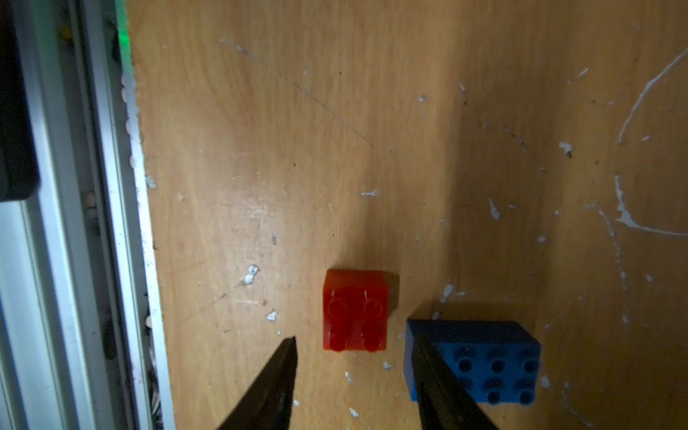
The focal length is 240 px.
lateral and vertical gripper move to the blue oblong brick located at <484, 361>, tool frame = right 0.07 m and down 0.03 m
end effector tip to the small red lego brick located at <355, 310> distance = 0.02 m
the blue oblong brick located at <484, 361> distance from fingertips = 0.07 m
